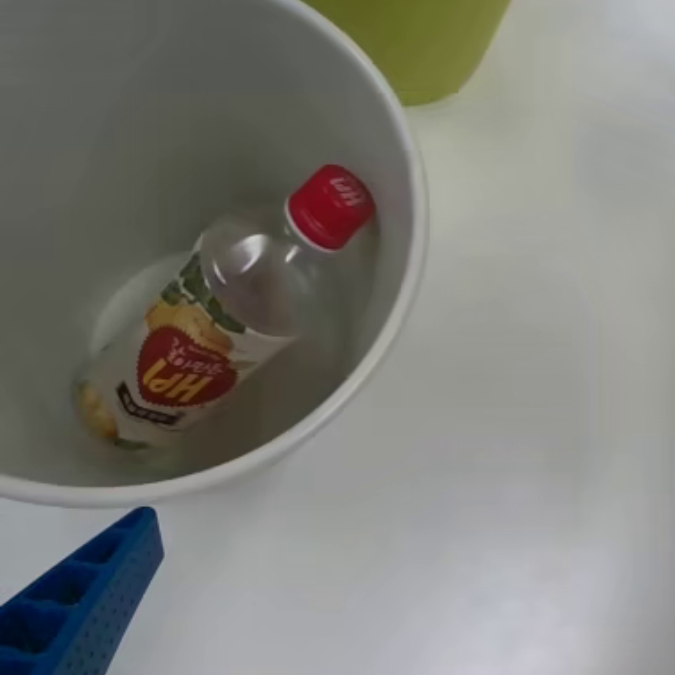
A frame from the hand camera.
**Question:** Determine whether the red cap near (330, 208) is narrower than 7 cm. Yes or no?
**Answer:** yes

